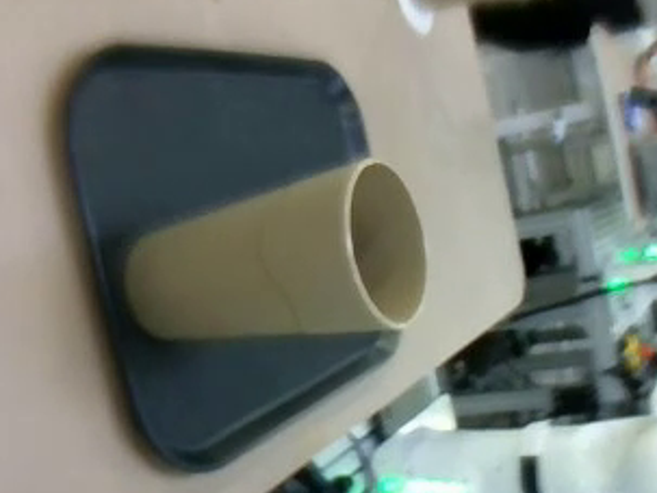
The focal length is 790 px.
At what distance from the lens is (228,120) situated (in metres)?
0.56

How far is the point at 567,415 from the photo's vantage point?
2376 millimetres

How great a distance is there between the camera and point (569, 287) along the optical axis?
2283mm

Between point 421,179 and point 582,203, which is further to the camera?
point 582,203

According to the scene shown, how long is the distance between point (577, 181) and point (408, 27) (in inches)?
66.98

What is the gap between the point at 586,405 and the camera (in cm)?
232.1

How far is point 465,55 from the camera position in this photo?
1.01 meters

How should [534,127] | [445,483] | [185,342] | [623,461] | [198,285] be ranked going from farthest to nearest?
[534,127] > [445,483] > [623,461] > [185,342] > [198,285]

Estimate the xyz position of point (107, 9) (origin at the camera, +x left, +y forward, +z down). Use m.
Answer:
(0.139, 0.470, -0.150)

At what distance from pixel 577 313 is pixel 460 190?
4.450ft

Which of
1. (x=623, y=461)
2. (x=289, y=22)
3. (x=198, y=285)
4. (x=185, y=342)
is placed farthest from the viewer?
(x=623, y=461)

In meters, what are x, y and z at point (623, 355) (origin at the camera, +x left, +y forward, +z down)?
(-0.855, 2.168, 0.305)

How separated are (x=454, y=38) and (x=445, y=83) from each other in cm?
9.3

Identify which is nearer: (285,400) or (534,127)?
(285,400)

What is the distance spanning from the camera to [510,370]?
258.9cm

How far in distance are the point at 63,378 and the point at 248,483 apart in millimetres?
167

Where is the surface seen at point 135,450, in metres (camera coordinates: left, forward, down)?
(0.112, 0.435, 0.115)

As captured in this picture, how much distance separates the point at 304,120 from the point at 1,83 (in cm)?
29.6

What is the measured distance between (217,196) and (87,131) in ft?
0.38

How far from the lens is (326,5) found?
71.3 centimetres

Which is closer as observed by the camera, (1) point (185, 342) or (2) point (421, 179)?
(1) point (185, 342)

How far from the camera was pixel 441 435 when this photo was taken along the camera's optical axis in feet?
3.20

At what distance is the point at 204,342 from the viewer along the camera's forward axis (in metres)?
0.50
